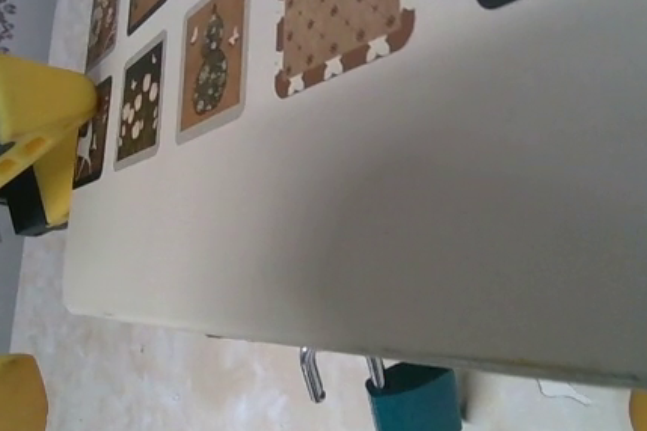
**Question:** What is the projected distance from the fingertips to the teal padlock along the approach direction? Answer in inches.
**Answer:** Around 1.8 in forward.

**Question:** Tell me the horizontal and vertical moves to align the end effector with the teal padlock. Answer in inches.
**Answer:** Translate 0.8 in to the right and 2.1 in down.

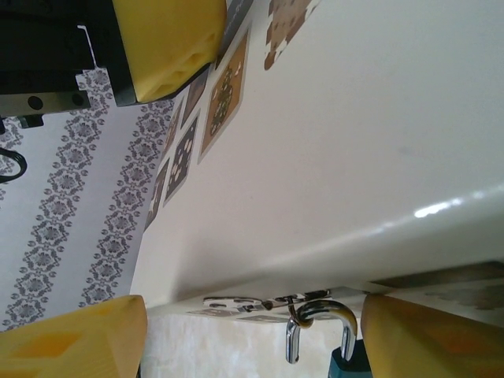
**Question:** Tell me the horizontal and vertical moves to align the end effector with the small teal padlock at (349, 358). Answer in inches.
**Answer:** Translate 1.2 in to the right and 0.6 in down.

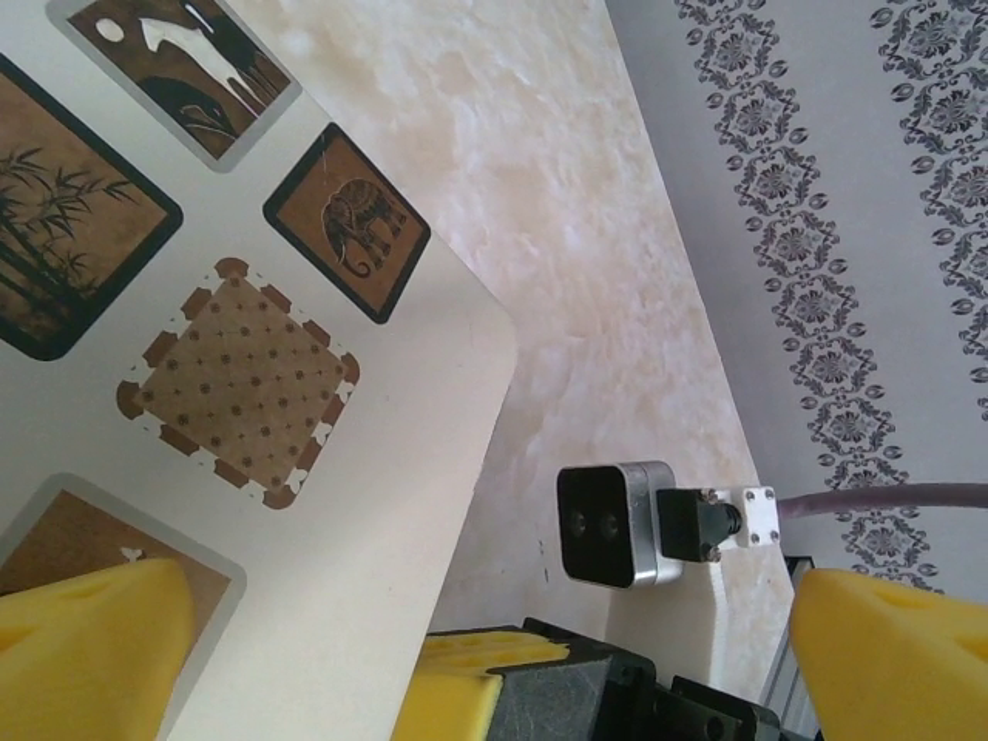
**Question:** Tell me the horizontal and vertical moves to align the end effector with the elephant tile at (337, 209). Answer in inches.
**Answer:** Translate 1.4 in to the left and 1.8 in up.

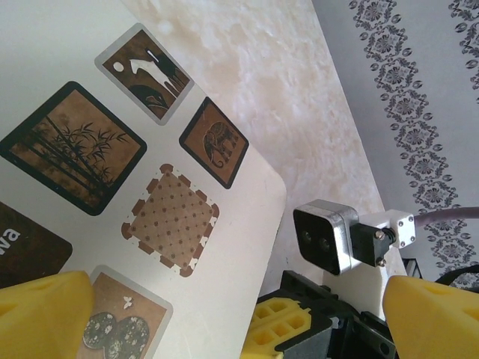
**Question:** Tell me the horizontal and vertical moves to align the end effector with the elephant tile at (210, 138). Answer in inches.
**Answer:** Translate 0.6 in to the left and 0.9 in up.

